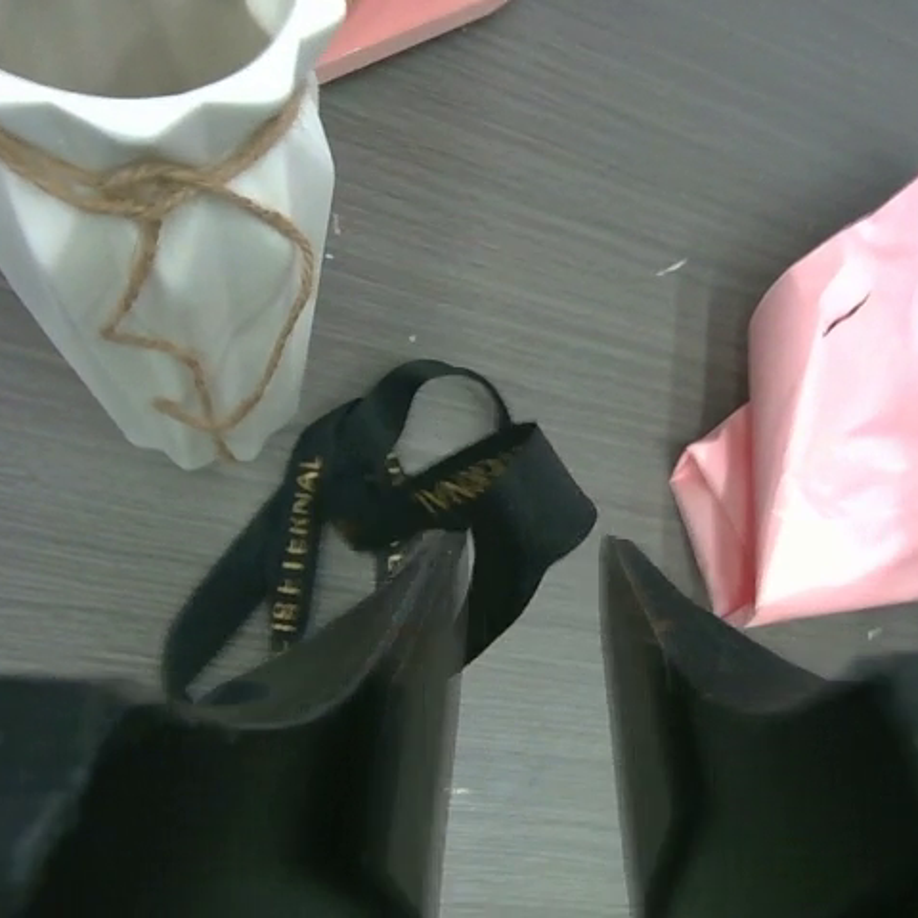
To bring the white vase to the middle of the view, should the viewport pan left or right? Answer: Left.
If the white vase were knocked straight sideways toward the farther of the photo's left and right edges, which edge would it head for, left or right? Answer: Right.
